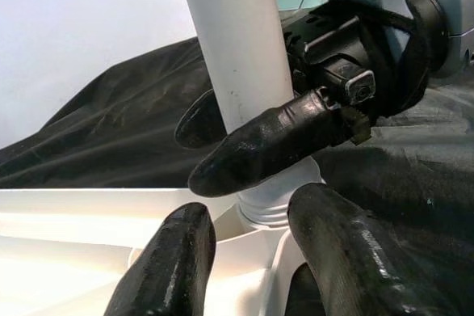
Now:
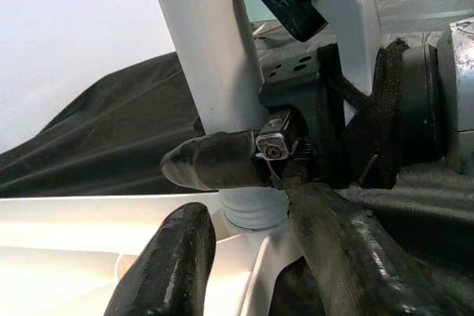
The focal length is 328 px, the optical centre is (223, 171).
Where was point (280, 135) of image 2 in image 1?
moved
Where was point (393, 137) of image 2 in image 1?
moved
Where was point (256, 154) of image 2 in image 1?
moved
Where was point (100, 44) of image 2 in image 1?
[108, 34]
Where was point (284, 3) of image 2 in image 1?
moved
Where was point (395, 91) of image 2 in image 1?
moved
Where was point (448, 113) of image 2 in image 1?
moved
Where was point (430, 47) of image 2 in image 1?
moved
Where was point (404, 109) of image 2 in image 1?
moved
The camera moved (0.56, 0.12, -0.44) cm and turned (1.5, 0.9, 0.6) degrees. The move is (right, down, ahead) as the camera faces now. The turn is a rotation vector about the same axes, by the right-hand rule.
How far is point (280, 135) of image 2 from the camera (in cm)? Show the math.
Match in image 1: it moved, so can't triangulate
Estimated depth ≈ 12.1 cm
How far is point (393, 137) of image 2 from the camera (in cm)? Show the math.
Match in image 1: it moved, so can't triangulate
Estimated depth ≈ 11.5 cm
